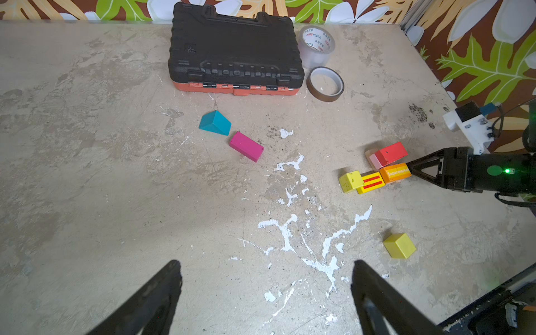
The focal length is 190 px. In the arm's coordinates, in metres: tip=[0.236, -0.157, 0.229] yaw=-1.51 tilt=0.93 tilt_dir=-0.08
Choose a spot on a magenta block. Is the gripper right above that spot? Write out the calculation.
Magenta block: at (243, 143)
Going straight down, the gripper lands at: (238, 266)
Error right in the picture ≈ -0.004 m
Error up in the picture ≈ 0.193 m
Picture right, in the arm's axes = (cos(yaw), sin(yaw)) = (cos(-1.51), sin(-1.51)) = (0.061, -0.998)
Picture up, in the arm's axes = (-sin(yaw), cos(yaw)) = (0.998, 0.061)
Move = error right × picture right + error up × picture up = -0.004 × (0.061, -0.998) + 0.193 × (0.998, 0.061) = (0.192, 0.016) m
Target = tip + move = (0.236, -0.157) + (0.192, 0.016) = (0.428, -0.141) m
Distance to move = √(0.192² + 0.016²) = 0.193 m
Lined up (within 0.02 m)? 0.193 ≥ 0.02, so no
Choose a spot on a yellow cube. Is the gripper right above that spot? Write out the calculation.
Yellow cube: at (399, 244)
Going straight down, the gripper lands at: (238, 266)
Error right in the picture ≈ 0.272 m
Error up in the picture ≈ 0.030 m
Picture right, in the arm's axes = (cos(yaw), sin(yaw)) = (cos(-1.51), sin(-1.51)) = (0.061, -0.998)
Picture up, in the arm's axes = (-sin(yaw), cos(yaw)) = (0.998, 0.061)
Move = error right × picture right + error up × picture up = 0.272 × (0.061, -0.998) + 0.030 × (0.998, 0.061) = (0.047, -0.270) m
Target = tip + move = (0.236, -0.157) + (0.047, -0.270) = (0.283, -0.427) m
Distance to move = √(0.047² + (-0.270)²) = 0.274 m
Lined up (within 0.02 m)? 0.274 ≥ 0.02, so no
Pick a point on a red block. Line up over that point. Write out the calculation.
Red block: at (393, 152)
Going straight down, the gripper lands at: (238, 266)
Error right in the picture ≈ 0.292 m
Error up in the picture ≈ 0.187 m
Picture right, in the arm's axes = (cos(yaw), sin(yaw)) = (cos(-1.51), sin(-1.51)) = (0.061, -0.998)
Picture up, in the arm's axes = (-sin(yaw), cos(yaw)) = (0.998, 0.061)
Move = error right × picture right + error up × picture up = 0.292 × (0.061, -0.998) + 0.187 × (0.998, 0.061) = (0.204, -0.280) m
Target = tip + move = (0.236, -0.157) + (0.204, -0.280) = (0.440, -0.437) m
Distance to move = √(0.204² + (-0.280)²) = 0.346 m
Lined up already (within 0.02 m)? 0.346 ≥ 0.02, so no
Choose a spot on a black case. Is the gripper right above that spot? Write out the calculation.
Black case: at (224, 49)
Going straight down, the gripper lands at: (238, 266)
Error right in the picture ≈ -0.053 m
Error up in the picture ≈ 0.360 m
Picture right, in the arm's axes = (cos(yaw), sin(yaw)) = (cos(-1.51), sin(-1.51)) = (0.061, -0.998)
Picture up, in the arm's axes = (-sin(yaw), cos(yaw)) = (0.998, 0.061)
Move = error right × picture right + error up × picture up = -0.053 × (0.061, -0.998) + 0.360 × (0.998, 0.061) = (0.356, 0.075) m
Target = tip + move = (0.236, -0.157) + (0.356, 0.075) = (0.592, -0.082) m
Distance to move = √(0.356² + 0.075²) = 0.364 m
Lined up (within 0.02 m)? 0.364 ≥ 0.02, so no
